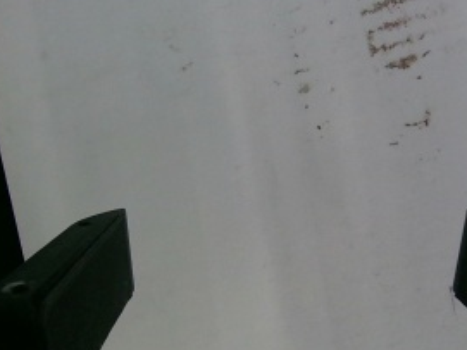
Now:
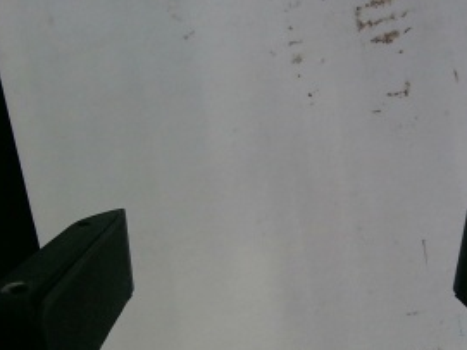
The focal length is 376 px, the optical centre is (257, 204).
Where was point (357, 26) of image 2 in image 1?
[370, 51]
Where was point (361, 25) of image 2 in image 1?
[374, 49]
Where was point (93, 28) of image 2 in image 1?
[87, 62]
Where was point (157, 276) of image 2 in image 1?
[156, 326]
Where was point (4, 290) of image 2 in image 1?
on the gripper
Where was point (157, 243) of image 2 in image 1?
[155, 290]
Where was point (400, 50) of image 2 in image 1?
[418, 76]
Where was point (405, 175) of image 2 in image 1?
[428, 213]
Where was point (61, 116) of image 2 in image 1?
[54, 155]
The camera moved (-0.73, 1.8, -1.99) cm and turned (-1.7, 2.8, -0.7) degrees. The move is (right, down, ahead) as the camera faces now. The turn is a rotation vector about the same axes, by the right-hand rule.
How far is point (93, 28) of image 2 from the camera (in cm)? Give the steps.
Same point in image 1: (87, 62)
Lens distortion: small
Without the rotation = (87, 62) rotated by (1.7, -2.8, 0.7) degrees = (64, 43)
Disparity in x = 64 - 93 = -29 px
Pixels from centre = 64 - 257 = -193 px
Depth = (focal length * move right - pixels from centre * move ahead) / disparity = (376 * (-0.73) - (-193) * (-1.99)) / (-29) = (-274.48 - 384.07) / (-29) = -658.55 / (-29) = 22.7 cm
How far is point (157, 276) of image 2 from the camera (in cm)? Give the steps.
Same point in image 1: (156, 326)
Lens distortion: small
Without the rotation = (156, 326) rotated by (1.7, -2.8, 0.7) degrees = (136, 314)
Disparity in y = 314 - 276 = 38 px
Pixels from centre = 314 - 204 = 110 px
Depth = (focal length * move down - pixels from centre * move ahead) / disparity = (376 * 1.8 - 110 * (-1.99)) / 38 = (676.8 - (-218.9)) / 38 = 895.7 / 38 = 23.6 cm
